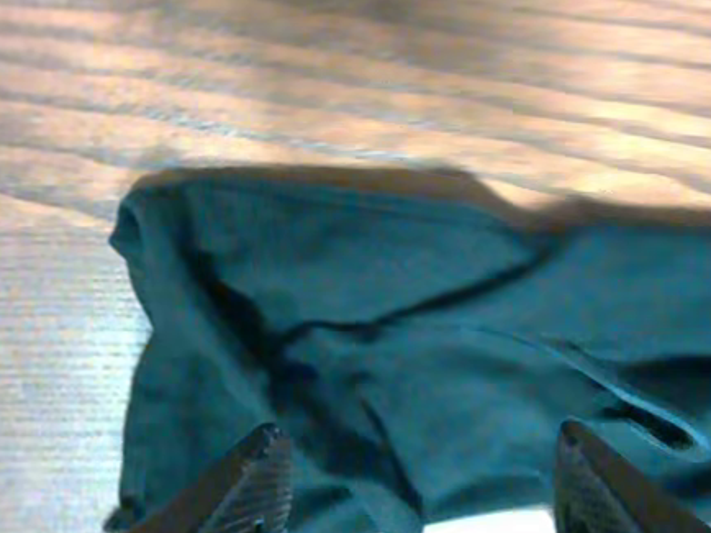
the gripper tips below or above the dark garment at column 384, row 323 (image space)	below
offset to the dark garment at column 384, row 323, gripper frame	left by 9 millimetres, down by 35 millimetres, forward by 95 millimetres
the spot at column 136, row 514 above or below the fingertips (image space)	below
